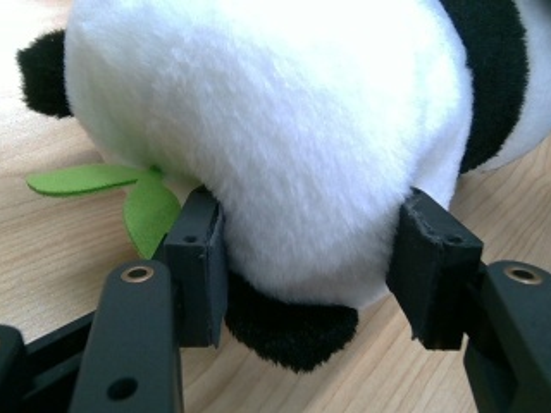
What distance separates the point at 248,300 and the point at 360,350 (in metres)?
0.080

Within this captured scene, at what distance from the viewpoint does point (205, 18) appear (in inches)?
3.04

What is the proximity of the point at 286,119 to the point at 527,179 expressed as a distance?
269mm

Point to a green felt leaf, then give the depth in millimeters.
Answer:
(97, 181), 98 millimeters

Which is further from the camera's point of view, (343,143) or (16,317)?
(16,317)

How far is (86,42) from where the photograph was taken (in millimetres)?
86

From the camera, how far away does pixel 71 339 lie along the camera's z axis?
0.065 metres

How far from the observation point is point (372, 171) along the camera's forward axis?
0.082 meters

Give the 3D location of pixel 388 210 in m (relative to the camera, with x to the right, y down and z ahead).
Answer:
(0.025, 0.001, 0.083)

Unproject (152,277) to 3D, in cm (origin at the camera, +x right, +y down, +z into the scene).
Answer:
(-2.2, 1.3, 6.7)

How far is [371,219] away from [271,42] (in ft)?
0.142

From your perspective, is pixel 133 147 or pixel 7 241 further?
pixel 7 241

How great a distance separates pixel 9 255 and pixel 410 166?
0.437ft

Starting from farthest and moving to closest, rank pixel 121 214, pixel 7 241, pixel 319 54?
pixel 121 214 → pixel 7 241 → pixel 319 54

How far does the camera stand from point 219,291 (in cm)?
8.0

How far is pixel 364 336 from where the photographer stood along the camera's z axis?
15.6cm

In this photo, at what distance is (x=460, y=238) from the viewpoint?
6.9 centimetres

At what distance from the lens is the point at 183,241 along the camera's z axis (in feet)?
0.234
